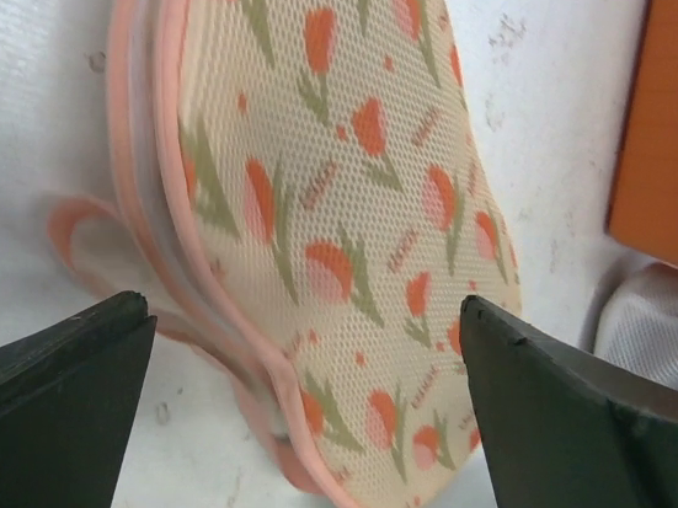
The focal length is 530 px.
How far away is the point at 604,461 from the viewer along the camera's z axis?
2.87 inches

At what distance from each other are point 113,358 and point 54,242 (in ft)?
0.273

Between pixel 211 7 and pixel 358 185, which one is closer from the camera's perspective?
pixel 211 7

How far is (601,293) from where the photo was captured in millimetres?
522

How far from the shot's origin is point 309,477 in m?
0.224

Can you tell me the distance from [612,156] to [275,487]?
0.386 meters

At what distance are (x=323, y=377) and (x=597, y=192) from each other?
0.353 m

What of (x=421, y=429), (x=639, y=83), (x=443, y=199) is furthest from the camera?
(x=639, y=83)

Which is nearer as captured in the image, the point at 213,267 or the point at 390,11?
the point at 213,267

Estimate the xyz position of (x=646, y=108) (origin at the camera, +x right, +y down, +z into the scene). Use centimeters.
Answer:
(25.3, -12.0, 44.2)

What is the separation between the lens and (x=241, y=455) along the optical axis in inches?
10.47

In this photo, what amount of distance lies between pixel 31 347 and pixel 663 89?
47.9 centimetres

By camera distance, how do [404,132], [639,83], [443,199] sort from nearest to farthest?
[404,132]
[443,199]
[639,83]

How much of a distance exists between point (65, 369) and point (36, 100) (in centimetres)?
11.1

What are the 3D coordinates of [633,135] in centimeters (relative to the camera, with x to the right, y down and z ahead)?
(24.8, -10.0, 45.4)

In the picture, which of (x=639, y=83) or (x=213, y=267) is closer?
(x=213, y=267)

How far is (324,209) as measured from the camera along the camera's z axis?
0.647ft

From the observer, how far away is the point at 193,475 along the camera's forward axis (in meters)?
0.248

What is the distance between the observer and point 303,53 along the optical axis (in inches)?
6.90

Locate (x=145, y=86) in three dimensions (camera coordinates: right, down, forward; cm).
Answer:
(-5.1, -4.4, 13.8)

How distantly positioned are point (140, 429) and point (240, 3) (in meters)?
0.173

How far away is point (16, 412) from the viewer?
8.3 cm

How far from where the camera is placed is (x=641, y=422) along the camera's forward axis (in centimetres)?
6.6
